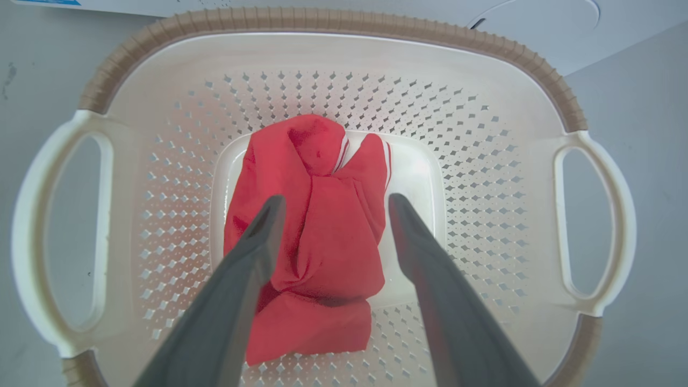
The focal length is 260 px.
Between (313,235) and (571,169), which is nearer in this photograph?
(313,235)

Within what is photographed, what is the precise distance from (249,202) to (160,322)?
9.9cm

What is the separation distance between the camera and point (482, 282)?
234 mm

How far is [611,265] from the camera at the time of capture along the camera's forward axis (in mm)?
146

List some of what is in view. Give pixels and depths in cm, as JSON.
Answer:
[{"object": "clothes", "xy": [316, 236], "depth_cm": 20.1}, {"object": "basket", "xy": [484, 160], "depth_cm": 23.6}]

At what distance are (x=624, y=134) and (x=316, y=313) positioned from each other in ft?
1.588

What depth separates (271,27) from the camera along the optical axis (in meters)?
0.153

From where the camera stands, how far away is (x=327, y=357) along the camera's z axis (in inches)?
8.23

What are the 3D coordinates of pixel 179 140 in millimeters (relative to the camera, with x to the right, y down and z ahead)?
(-122, -35, 197)

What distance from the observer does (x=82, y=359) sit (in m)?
0.117

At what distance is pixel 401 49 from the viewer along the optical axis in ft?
0.554

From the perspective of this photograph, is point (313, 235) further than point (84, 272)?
No

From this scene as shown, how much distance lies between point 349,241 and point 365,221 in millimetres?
24

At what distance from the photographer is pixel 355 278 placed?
0.208 m

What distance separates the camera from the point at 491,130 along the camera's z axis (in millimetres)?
218

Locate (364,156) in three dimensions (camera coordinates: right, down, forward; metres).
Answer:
(0.023, -0.030, 0.263)

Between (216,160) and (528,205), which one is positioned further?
(216,160)

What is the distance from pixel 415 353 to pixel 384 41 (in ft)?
0.759
